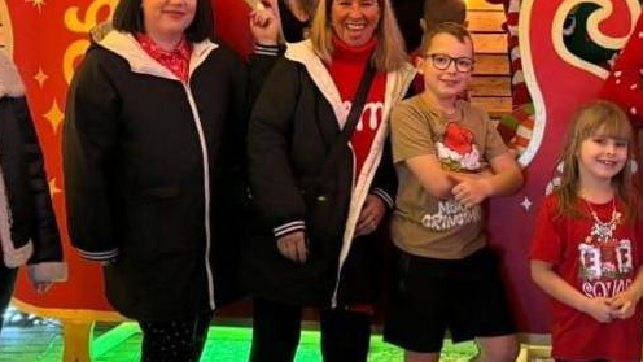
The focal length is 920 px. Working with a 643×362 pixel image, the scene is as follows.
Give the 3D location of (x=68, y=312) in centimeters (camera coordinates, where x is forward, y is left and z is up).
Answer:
(327, 86, -44)

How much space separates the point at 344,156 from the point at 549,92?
2.27ft

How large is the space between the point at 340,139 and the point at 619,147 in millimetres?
789

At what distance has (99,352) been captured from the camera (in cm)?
460

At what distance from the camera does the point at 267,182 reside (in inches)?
102

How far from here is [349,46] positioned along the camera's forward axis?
2722 millimetres

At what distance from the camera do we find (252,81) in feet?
9.27

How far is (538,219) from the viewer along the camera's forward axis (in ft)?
8.28

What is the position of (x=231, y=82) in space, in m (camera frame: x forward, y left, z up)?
(2.74, 0.26, 0.29)

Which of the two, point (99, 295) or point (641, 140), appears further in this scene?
point (99, 295)

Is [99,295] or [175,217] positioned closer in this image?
[175,217]

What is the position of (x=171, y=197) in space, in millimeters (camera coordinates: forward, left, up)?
(2609, 410, -45)

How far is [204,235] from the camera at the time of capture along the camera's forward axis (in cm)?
268

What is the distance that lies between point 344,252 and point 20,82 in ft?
3.24

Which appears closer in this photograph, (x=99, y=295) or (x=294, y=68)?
(x=294, y=68)

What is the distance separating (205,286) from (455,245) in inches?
28.7

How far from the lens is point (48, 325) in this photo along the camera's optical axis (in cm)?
533

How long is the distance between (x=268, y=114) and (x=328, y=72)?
0.72ft

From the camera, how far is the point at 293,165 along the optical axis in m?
2.69

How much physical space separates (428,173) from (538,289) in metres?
0.63

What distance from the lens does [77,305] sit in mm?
3256
